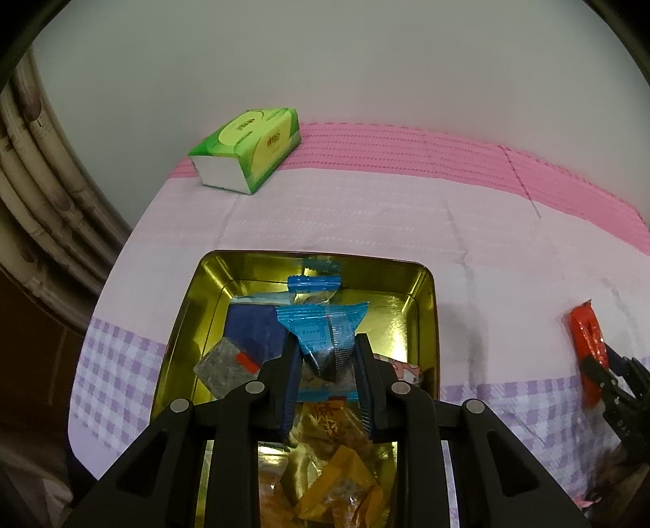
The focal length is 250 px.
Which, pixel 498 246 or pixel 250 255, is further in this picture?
pixel 498 246

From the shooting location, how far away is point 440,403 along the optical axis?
71mm

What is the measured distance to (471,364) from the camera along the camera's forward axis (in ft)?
0.545

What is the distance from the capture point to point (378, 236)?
23.9 centimetres

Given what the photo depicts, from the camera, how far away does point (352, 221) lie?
0.252 metres

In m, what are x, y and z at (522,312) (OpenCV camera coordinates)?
(0.187, 0.036, 0.182)

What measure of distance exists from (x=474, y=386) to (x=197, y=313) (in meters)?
0.225

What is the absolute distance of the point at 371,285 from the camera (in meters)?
0.196

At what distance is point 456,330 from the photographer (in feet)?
0.601

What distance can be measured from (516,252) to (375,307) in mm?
178

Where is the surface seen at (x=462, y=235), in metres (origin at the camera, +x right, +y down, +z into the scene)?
(0.144, -0.042, 0.233)

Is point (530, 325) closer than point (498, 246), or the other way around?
point (530, 325)

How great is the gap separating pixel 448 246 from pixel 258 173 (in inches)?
9.17

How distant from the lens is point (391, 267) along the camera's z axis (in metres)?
0.169

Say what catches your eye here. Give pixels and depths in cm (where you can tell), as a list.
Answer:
- green tissue pack (248,148): 24.9 cm
- blue-wrapped snack (323,331): 11.1 cm
- dark blue packet (252,329): 18.1 cm
- plain pale wall (365,61)
- toffee tin (426,308): 16.0 cm

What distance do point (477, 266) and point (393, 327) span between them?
4.28 inches

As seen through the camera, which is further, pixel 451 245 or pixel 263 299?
pixel 451 245

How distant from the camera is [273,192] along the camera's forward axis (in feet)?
0.943
